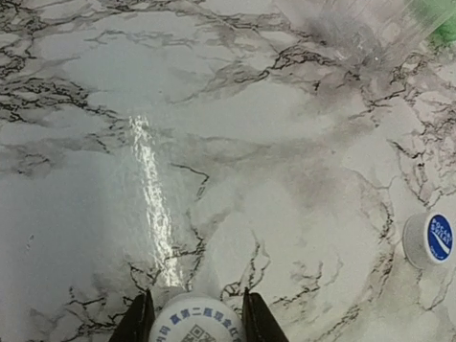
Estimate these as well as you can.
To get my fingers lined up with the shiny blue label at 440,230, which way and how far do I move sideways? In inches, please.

5.0in right

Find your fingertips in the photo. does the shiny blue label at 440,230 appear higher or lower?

higher

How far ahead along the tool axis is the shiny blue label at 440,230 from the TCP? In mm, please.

38mm

